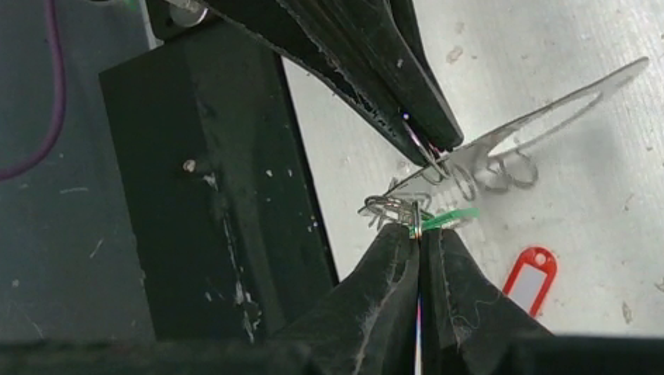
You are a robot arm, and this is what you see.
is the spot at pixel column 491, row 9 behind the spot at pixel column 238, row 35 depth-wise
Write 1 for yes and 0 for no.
0
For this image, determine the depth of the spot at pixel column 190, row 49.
approximately 43 cm
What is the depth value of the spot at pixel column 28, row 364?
approximately 4 cm
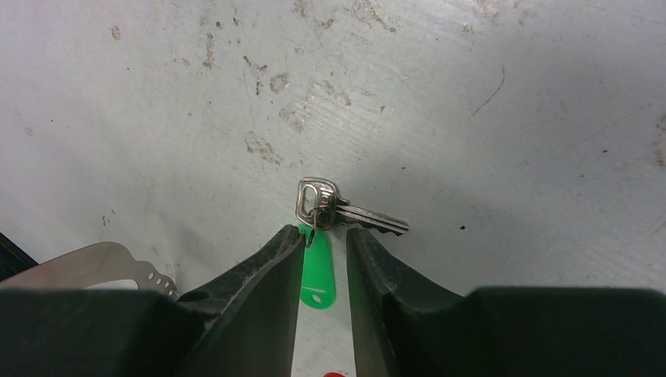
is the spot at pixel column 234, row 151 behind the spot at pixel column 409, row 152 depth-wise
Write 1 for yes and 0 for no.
1
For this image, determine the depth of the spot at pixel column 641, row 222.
approximately 11 cm
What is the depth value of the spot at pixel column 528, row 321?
approximately 3 cm
